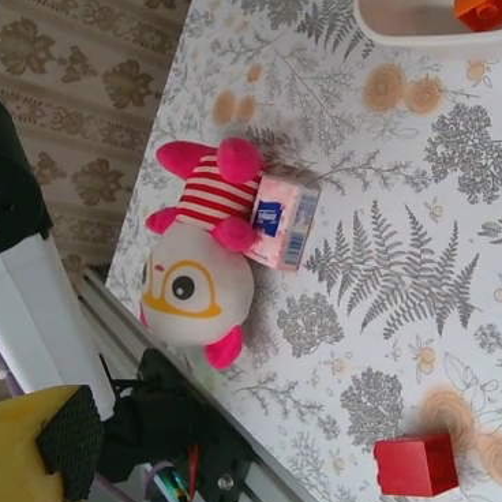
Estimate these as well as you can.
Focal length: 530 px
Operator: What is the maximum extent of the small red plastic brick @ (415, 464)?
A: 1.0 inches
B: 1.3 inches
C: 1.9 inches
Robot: C
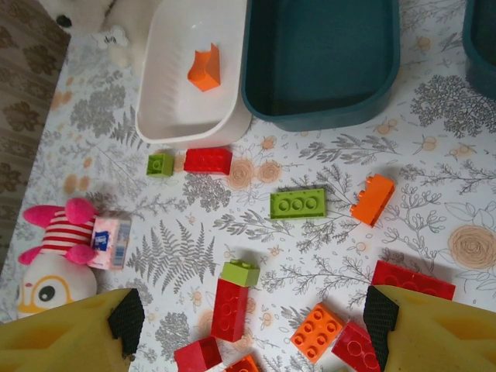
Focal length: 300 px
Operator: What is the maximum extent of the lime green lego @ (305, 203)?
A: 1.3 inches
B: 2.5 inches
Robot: B
